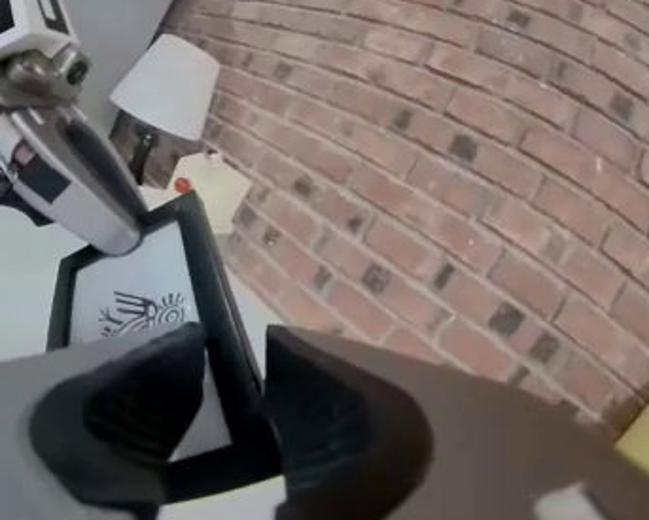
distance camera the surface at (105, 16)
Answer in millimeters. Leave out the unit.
377
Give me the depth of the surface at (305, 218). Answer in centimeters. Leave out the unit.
51
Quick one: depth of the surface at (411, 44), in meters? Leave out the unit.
0.40
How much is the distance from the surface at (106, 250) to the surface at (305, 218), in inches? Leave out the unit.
15
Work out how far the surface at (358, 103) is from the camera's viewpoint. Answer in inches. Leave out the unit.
18
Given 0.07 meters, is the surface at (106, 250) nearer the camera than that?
No.
